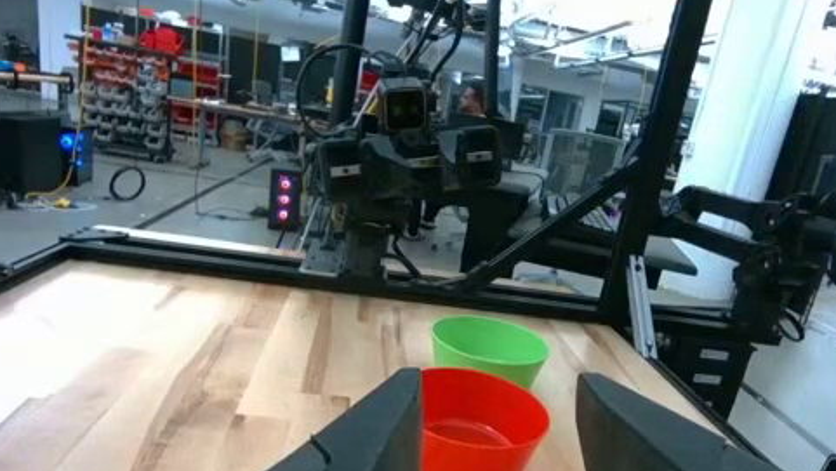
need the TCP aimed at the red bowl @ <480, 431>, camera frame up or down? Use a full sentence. For the fingers to point right at the red bowl @ <480, 431>, the wrist-cam view says move down.
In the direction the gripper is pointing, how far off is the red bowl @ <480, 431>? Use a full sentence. Measured along the approach axis, the fingertips are short of the red bowl @ <480, 431> by 10.2 inches.
